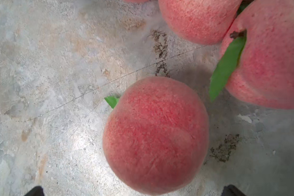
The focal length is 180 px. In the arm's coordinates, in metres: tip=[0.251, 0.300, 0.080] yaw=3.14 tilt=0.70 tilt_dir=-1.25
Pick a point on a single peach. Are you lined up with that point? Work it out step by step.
Single peach: pixel (155, 134)
Going straight down, the gripper lands at: (137, 187)
Gap right in the picture ≈ 0.012 m
Gap up in the picture ≈ 0.029 m
Picture right, in the arm's axes = (cos(yaw), sin(yaw)) = (cos(3.14), sin(3.14)) = (-1.000, 0.002)
Picture up, in the arm's axes = (-sin(yaw), cos(yaw)) = (-0.002, -1.000)
Move = gap right × picture right + gap up × picture up = 0.012 × (-1.000, 0.002) + 0.029 × (-0.002, -1.000) = (-0.012, -0.029) m
New position = tip + move = (0.251, 0.300) + (-0.012, -0.029) = (0.239, 0.271) m
Distance to move = √((-0.012)² + (-0.029)²) = 0.031 m
Lined up (within 0.02 m)? 0.031 ≥ 0.02, so no
